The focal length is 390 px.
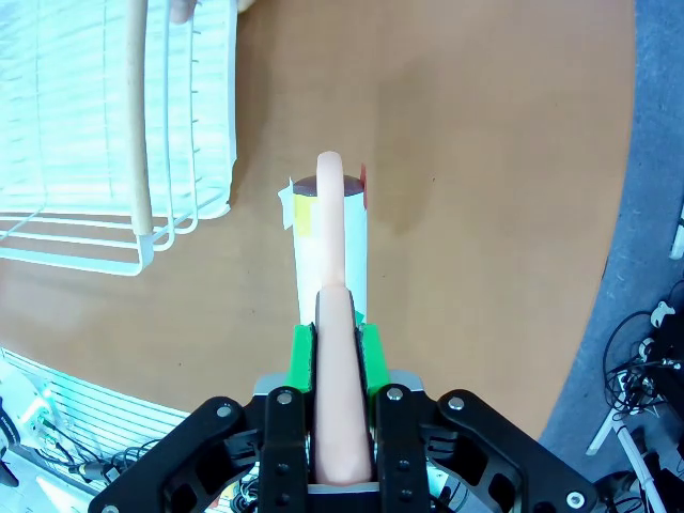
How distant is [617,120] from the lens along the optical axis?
288 mm

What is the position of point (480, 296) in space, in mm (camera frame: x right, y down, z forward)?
(136, 33, 367)

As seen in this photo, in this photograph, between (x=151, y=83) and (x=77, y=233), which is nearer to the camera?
(x=151, y=83)

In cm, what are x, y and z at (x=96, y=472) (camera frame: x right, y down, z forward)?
(-57.2, 48.6, 67.6)

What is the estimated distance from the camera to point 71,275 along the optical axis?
0.427 metres

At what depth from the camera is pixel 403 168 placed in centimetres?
33.5

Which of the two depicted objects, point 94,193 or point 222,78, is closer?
point 222,78

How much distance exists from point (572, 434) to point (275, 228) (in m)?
1.718

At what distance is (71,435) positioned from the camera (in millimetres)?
695

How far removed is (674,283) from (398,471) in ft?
5.352

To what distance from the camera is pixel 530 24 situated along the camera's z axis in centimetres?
27.2

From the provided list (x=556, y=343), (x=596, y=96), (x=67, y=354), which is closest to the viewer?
(x=596, y=96)

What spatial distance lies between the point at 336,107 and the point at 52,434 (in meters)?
0.913

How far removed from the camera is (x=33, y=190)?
0.393 meters

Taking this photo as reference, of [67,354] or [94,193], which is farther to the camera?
[67,354]

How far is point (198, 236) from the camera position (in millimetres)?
383

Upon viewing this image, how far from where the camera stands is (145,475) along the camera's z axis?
0.077 metres

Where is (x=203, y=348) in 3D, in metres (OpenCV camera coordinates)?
(-0.165, 0.101, 0.431)

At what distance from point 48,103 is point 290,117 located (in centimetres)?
32.1

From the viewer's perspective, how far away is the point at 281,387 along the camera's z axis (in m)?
0.110

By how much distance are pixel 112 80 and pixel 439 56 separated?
334 millimetres

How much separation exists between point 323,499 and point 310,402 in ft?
0.120

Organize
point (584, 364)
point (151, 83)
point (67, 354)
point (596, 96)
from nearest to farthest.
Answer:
point (596, 96) < point (151, 83) < point (67, 354) < point (584, 364)
